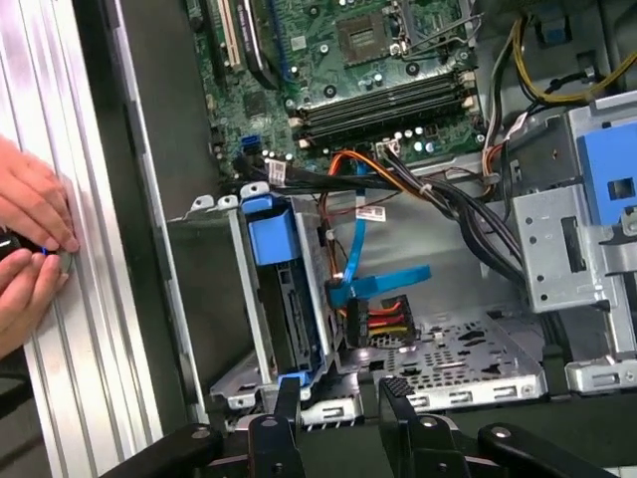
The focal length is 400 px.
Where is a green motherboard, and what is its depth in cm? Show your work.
Position in the image: (354, 74)
Endpoints: (204, 89), (471, 70)
Apparent size = √((471 - 204)² + (89 - 70)²) = 268 px
Actual size ≈ 24.5 cm
Distance = focal length · actual size / apparent size = 400 · 24.5 / 268 = 36.6 cm
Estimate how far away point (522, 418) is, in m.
0.198
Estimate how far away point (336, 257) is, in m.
0.331
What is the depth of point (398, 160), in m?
0.307
